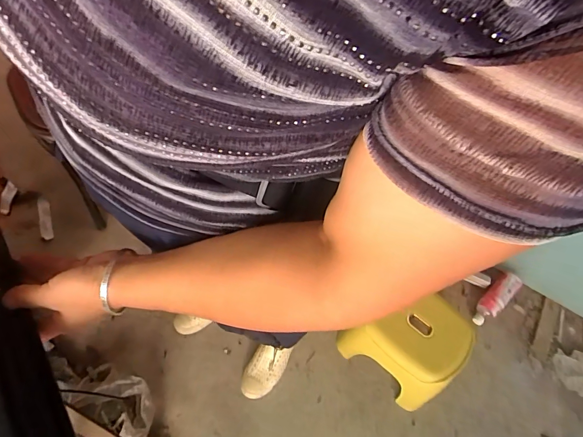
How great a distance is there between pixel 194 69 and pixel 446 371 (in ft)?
3.104

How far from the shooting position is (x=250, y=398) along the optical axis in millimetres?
1063

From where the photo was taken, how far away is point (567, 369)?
3.668 feet

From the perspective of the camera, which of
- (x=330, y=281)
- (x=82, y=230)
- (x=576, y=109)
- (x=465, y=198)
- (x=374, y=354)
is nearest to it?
(x=576, y=109)

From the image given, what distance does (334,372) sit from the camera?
43.21 inches

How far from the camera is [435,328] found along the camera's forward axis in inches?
36.38

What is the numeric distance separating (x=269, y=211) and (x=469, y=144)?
0.642ft

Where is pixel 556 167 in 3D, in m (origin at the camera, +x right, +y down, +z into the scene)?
(0.090, -0.017, 0.129)

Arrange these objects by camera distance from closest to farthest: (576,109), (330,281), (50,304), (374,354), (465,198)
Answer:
(576,109) < (465,198) < (330,281) < (50,304) < (374,354)

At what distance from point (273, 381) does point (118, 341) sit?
479mm

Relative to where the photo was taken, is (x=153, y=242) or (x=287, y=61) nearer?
(x=287, y=61)

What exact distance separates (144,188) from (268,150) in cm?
16.9

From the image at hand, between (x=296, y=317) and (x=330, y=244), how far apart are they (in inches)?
2.06

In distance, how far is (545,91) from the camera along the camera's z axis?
0.368 ft

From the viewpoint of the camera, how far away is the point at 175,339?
115.7 cm

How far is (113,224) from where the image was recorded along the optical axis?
4.350ft

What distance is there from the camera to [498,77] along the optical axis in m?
0.117

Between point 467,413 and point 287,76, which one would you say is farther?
point 467,413

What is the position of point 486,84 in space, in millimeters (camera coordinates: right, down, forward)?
(62, -42, 120)

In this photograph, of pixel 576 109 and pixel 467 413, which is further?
pixel 467 413

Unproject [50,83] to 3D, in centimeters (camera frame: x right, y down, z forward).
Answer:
(-9.3, -5.2, 14.5)

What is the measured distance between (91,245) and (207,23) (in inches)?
53.41

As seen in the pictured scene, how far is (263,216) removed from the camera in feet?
1.030
